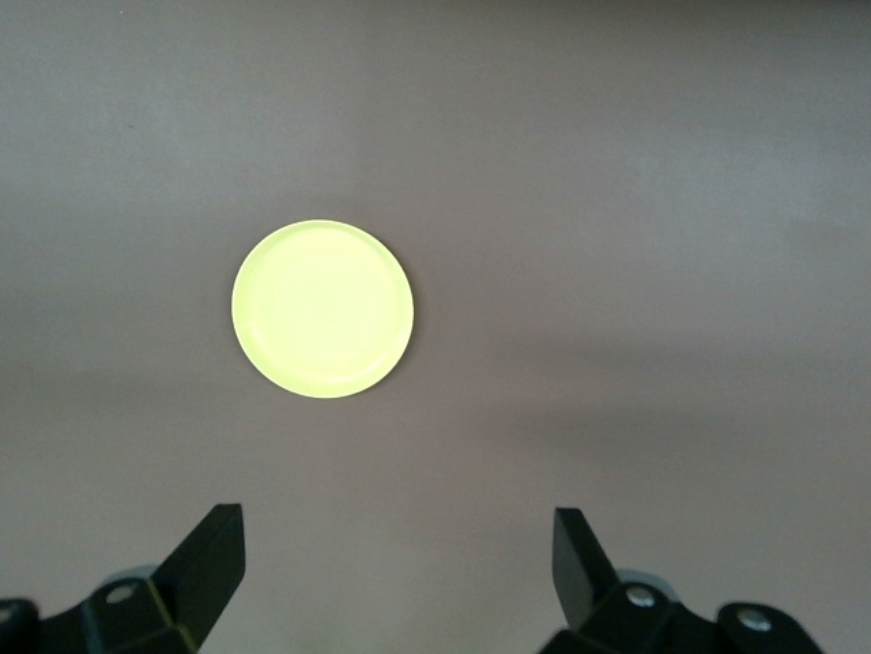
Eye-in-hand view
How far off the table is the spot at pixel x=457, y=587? Roughly 0.000 meters.
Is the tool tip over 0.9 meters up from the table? No.
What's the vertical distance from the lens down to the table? Roughly 0.555 meters.
